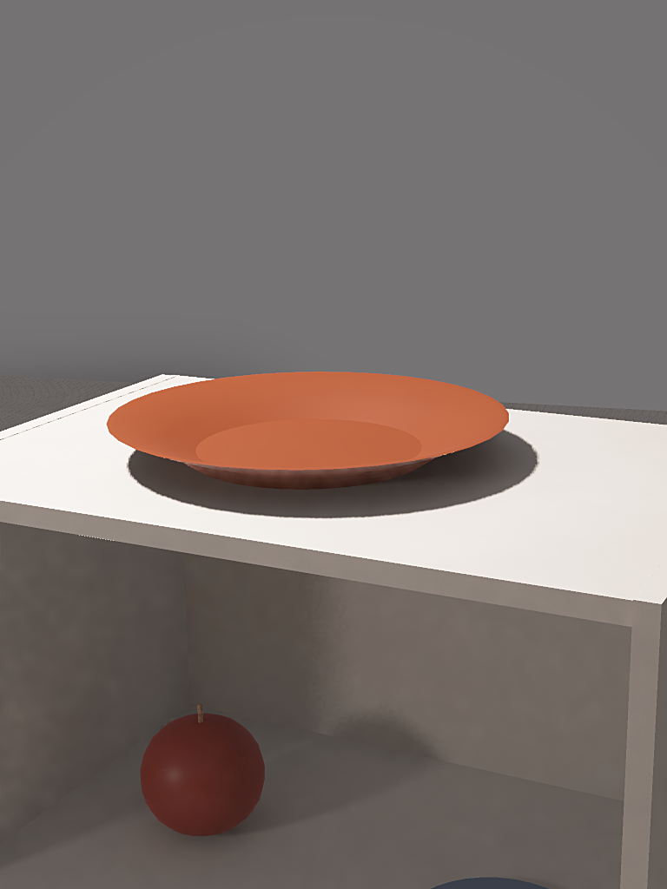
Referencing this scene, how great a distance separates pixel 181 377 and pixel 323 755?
0.24 m

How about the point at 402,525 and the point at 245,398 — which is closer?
the point at 402,525

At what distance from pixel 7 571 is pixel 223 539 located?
0.21 m

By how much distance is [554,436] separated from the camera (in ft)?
2.31

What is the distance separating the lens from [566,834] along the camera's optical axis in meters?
0.75

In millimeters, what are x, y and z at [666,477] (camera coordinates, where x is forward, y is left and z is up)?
(631, -149, -15)

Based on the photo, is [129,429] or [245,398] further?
[245,398]

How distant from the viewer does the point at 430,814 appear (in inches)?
30.24

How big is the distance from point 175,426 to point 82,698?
0.20 metres

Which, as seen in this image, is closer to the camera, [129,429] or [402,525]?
[402,525]

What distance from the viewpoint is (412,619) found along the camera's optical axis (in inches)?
32.03

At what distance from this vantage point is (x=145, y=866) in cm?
72.2

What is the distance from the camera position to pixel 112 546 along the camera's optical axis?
0.81 metres

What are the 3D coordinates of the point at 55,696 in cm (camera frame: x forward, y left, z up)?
(77.4, 15.3, -13.9)

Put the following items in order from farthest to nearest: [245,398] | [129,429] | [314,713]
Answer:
[314,713] > [245,398] > [129,429]

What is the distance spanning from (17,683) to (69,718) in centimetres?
5.5

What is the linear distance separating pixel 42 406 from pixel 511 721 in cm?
465.2

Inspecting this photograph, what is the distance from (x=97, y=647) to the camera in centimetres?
80.6

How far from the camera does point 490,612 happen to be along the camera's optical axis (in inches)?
31.07

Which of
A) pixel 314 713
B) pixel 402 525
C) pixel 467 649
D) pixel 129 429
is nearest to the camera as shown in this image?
pixel 402 525

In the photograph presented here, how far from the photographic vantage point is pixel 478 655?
80.0 centimetres

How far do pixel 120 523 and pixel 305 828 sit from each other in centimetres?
25.5

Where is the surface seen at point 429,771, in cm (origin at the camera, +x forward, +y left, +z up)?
(81.5, -5.6, -18.9)
